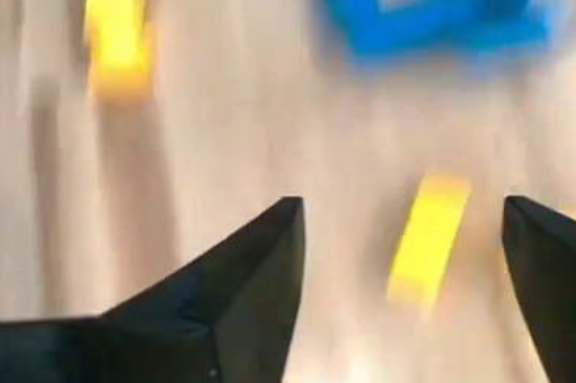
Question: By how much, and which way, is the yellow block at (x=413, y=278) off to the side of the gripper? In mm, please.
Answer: 17 mm to the right

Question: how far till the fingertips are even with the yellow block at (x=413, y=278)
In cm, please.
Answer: 14.5 cm

